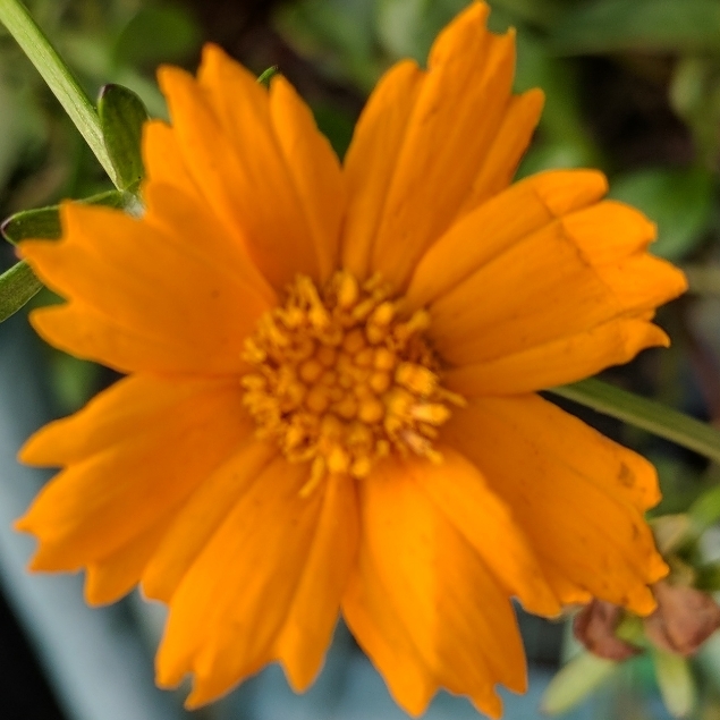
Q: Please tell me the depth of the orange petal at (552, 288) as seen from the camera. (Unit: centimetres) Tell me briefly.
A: About 9.0 cm from the camera.
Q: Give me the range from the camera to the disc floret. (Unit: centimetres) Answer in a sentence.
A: The disc floret sits about 9.1 cm away.
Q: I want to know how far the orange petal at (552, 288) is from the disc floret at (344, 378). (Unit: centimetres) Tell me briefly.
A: Somewhere around 1.4 cm.
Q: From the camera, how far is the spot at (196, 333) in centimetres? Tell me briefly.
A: Estimated at 8.6 cm.
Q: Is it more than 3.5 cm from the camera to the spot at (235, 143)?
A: Yes.
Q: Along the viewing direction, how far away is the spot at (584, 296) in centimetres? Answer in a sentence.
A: It's roughly 8.9 cm from the lens.
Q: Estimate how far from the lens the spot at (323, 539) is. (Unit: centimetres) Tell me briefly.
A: About 8.8 cm from the camera.
